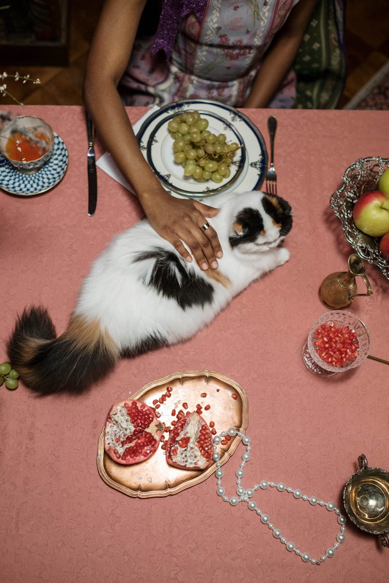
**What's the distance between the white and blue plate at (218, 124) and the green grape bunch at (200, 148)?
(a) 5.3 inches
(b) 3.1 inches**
(b)

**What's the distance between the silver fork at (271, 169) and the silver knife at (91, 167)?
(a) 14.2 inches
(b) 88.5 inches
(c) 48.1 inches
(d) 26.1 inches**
(a)

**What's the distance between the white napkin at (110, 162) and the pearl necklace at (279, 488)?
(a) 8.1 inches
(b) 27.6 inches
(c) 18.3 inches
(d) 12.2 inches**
(b)

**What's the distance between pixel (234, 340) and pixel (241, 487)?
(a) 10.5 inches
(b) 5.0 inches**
(a)

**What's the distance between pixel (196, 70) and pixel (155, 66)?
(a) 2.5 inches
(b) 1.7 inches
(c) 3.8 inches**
(c)

